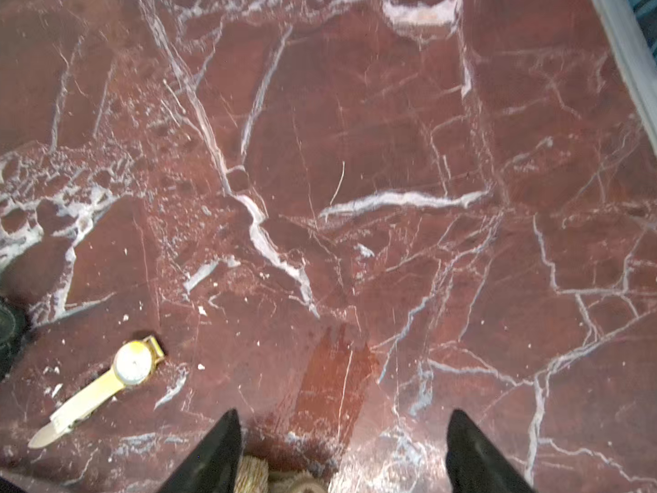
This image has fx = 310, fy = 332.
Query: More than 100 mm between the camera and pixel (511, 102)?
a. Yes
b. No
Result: a. Yes
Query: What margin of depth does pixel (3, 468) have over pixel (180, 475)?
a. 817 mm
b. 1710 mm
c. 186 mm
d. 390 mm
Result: c. 186 mm
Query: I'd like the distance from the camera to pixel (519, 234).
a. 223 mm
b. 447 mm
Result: a. 223 mm
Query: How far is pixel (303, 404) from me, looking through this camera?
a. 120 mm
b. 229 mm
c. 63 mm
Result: b. 229 mm
